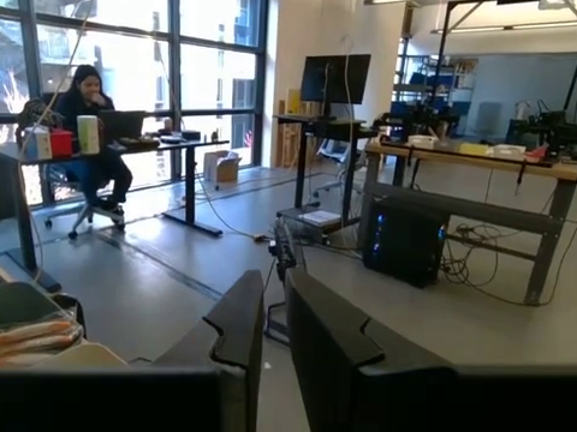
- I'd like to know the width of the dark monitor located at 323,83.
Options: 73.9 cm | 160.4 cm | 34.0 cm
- 34.0 cm
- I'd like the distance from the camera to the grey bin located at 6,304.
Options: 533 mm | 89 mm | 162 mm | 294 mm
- 533 mm
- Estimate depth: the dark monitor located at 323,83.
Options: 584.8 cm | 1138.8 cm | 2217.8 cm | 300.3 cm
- 300.3 cm
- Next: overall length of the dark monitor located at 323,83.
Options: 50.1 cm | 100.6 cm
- 50.1 cm
